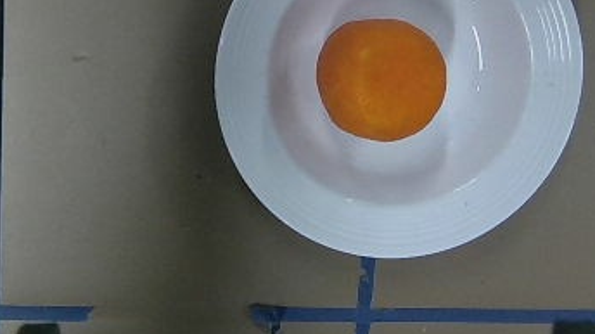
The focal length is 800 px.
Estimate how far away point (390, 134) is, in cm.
44.4
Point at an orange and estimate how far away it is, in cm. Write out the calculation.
Position in the image: (379, 68)
Endpoints: (317, 80), (445, 80)
Apparent size = 445 − 317 = 128 px
Physical size ≈ 7.2 cm
Depth = focal length × physical size ÷ apparent size = 800 × 7.2 ÷ 128 = 45.0 cm
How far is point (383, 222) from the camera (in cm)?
49.9
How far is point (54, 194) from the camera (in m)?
0.500
